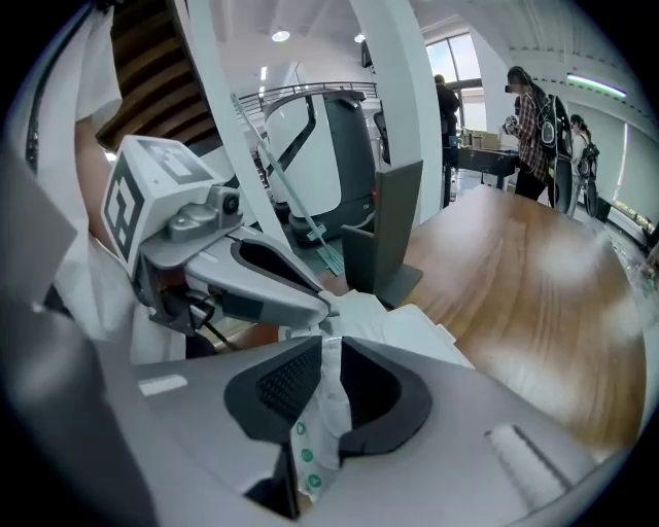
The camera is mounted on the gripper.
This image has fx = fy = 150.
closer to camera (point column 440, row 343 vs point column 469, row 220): Point column 440, row 343.
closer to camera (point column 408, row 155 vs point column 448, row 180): Point column 408, row 155.
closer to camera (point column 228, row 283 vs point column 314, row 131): Point column 228, row 283.
